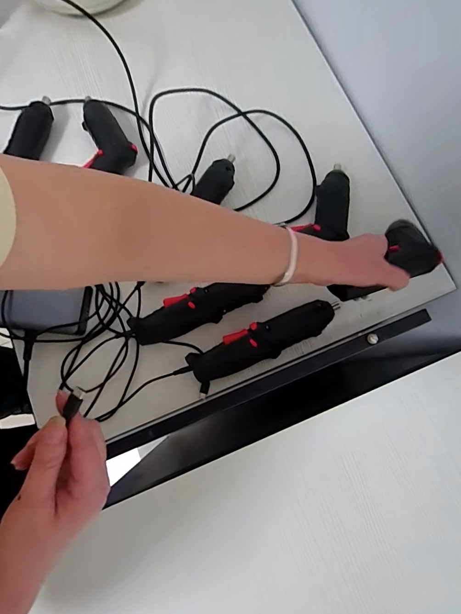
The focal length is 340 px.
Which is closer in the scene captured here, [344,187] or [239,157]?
[344,187]

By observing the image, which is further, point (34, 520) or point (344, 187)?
point (344, 187)

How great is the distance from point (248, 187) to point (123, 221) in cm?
29.4

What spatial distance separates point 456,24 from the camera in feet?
1.674

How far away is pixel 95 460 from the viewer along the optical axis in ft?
0.826

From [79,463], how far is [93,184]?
0.199 m

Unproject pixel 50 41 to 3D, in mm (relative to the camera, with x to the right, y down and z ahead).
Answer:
(-310, -458, 592)

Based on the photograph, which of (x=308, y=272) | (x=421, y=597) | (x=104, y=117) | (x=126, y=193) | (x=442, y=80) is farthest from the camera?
(x=442, y=80)

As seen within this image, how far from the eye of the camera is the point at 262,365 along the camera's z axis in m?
0.446

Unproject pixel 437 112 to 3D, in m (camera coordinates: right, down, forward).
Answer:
(0.373, -0.351, 0.618)

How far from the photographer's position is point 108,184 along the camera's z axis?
0.810ft

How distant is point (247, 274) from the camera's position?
325 millimetres

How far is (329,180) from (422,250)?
16.9cm

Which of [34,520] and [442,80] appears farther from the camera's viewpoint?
[442,80]

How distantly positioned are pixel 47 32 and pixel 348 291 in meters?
0.662

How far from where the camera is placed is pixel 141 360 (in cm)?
45.5

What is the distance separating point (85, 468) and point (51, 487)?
0.90 inches

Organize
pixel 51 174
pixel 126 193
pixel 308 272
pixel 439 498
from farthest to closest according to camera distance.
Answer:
pixel 439 498 > pixel 308 272 > pixel 126 193 > pixel 51 174

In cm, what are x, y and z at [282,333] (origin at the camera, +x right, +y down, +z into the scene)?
(6.5, 3.3, 43.3)

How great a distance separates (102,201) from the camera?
9.91 inches

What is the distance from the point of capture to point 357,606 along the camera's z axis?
39.9 cm

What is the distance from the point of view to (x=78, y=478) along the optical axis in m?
0.243

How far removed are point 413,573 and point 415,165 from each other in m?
0.687
